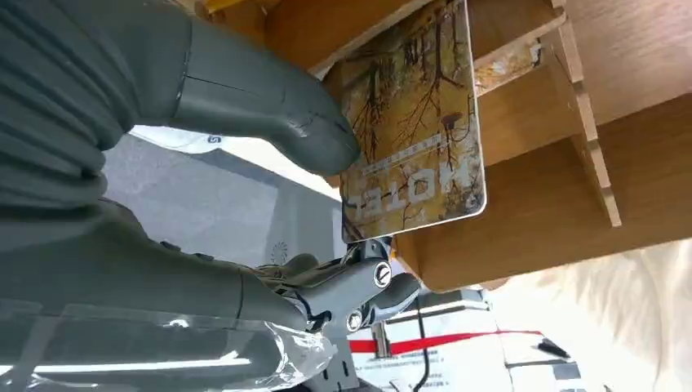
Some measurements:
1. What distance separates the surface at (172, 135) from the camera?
Estimated at 23.4 cm.
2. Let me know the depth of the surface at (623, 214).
Somewhere near 16.8 cm.
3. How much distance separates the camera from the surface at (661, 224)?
15.6 cm or so.
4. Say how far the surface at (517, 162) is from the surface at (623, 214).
roughly 6.6 cm
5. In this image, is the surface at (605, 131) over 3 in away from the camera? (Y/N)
Y.
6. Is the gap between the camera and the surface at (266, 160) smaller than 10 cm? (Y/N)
N.
